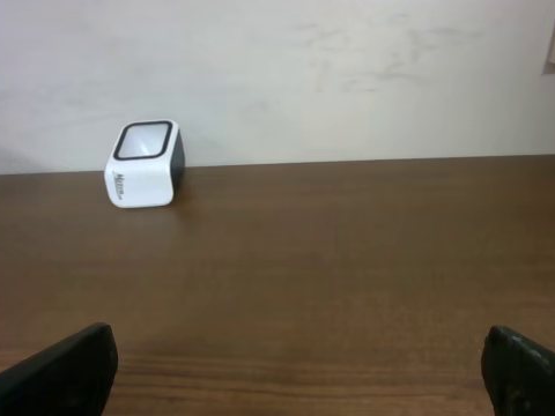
[request] If you measured from the camera, how much farther would the surface at <343, 71> be than the surface at <383, 252>?
[reply] 155 mm
[request] what depth is the surface at <490, 372> at
[reply] 89 mm
[request] dist the surface at <490, 372> to the surface at <96, 19>?
[reply] 639 mm
